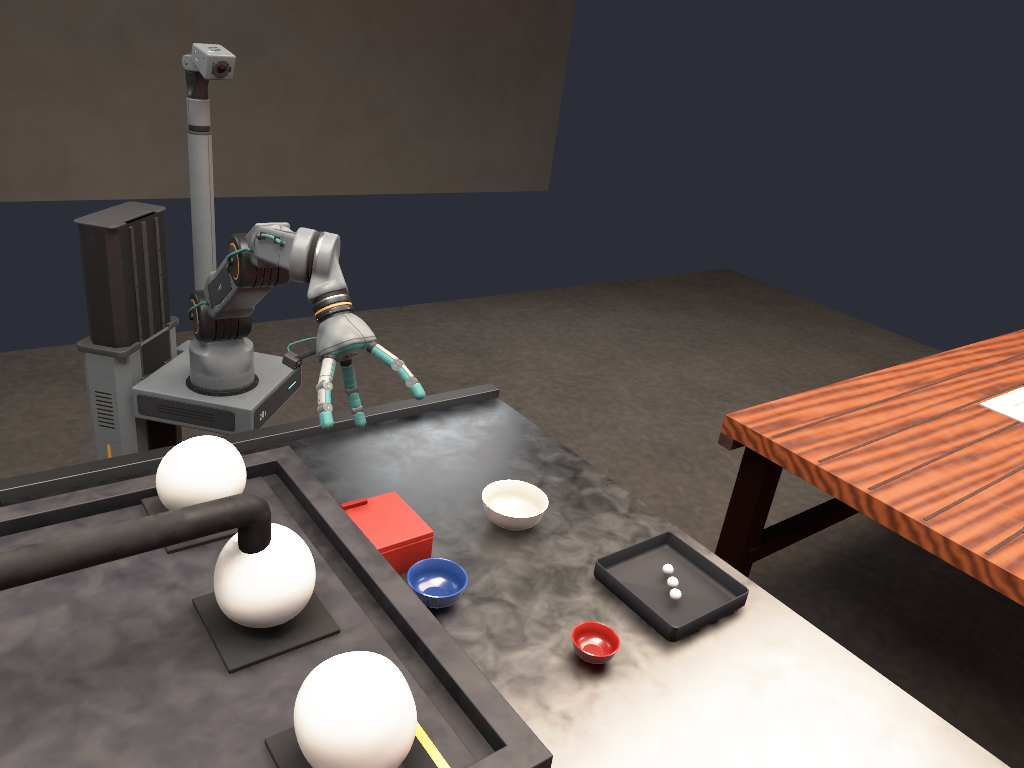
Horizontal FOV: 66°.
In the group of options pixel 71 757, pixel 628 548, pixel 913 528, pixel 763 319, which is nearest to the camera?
pixel 71 757

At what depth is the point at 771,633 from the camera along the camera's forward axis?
1.338 metres

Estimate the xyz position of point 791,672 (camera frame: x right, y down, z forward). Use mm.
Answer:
(450, 464, 1259)

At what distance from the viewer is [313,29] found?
6903 millimetres

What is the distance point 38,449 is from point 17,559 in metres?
2.760

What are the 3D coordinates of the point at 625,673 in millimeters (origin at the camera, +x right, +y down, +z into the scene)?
(176, 448, 1211)

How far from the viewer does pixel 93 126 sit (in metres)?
6.204

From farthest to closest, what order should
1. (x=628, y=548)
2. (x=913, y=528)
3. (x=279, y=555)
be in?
(x=913, y=528) → (x=628, y=548) → (x=279, y=555)

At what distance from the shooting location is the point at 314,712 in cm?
70.2

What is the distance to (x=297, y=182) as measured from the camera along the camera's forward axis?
7.386 metres

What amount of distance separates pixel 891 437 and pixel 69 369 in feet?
11.572

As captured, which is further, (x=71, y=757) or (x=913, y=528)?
(x=913, y=528)

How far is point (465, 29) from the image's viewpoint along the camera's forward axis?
777.1cm

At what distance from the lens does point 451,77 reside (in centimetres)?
789.4

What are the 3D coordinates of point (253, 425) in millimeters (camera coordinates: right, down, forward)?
(-593, 95, 1795)

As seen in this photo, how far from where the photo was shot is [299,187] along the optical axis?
24.335 ft

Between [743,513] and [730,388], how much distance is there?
221.2 centimetres

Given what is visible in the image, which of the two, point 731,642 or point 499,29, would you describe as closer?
point 731,642

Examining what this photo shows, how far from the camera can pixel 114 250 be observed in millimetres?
1671

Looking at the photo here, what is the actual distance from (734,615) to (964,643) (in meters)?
1.877

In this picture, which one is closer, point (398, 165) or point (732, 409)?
point (732, 409)

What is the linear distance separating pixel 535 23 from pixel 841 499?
291.73 inches

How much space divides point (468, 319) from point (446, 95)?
3882 millimetres
